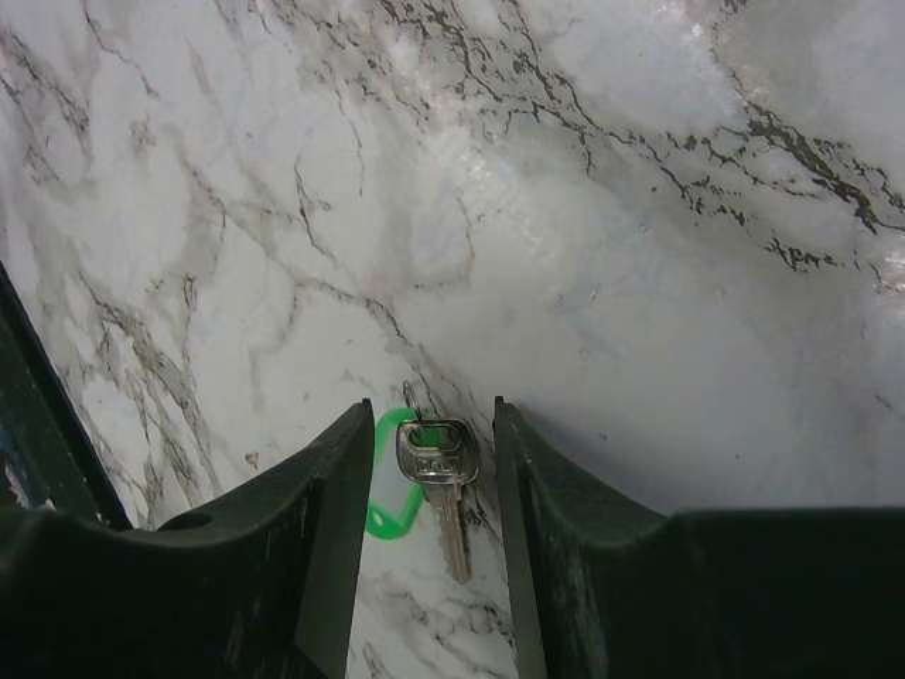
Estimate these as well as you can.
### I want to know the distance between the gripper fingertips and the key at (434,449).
16 millimetres.

